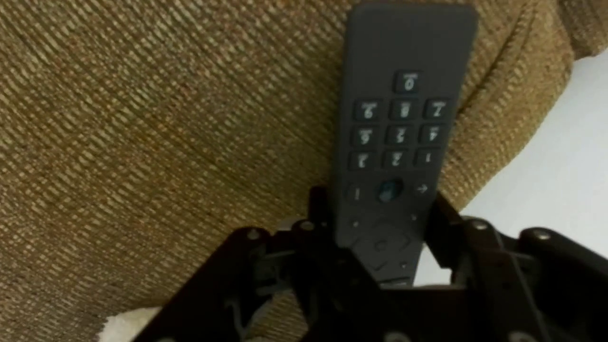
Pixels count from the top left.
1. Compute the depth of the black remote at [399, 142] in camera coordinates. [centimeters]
13.2 centimetres
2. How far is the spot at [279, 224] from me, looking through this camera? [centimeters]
17.2 centimetres
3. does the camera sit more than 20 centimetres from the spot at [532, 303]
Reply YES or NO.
NO
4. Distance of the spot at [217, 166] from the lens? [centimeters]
15.9 centimetres
